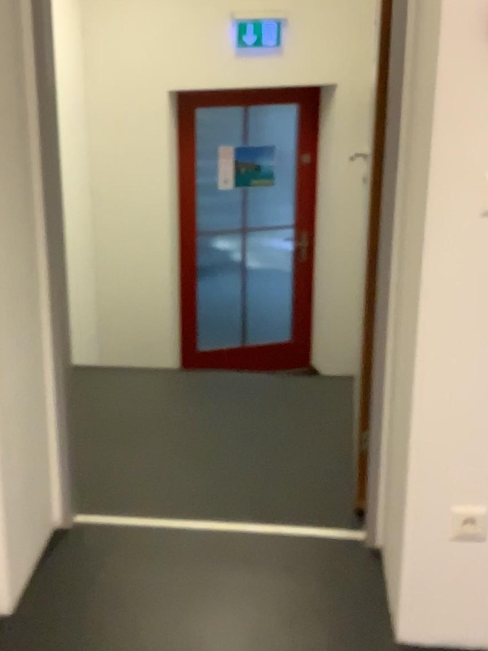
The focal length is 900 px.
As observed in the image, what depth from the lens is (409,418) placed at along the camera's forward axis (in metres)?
2.19

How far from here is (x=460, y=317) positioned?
207cm

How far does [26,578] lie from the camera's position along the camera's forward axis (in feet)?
8.27

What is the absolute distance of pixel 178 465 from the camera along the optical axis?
3216 mm

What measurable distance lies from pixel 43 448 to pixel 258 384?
1446 millimetres

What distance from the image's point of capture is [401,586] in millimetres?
2319

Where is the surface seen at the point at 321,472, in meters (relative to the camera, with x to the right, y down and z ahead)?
(0.27, 0.51, 3.18)

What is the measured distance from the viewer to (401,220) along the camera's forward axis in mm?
2338

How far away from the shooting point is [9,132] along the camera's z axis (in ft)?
7.30

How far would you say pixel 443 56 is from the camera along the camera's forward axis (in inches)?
74.3

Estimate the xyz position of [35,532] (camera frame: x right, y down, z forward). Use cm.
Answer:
(-62, 62, 267)

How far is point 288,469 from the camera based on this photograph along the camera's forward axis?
3198mm

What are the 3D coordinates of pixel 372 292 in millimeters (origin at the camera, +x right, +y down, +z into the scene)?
(368, -96, 2633)

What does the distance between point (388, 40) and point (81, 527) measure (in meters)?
1.68
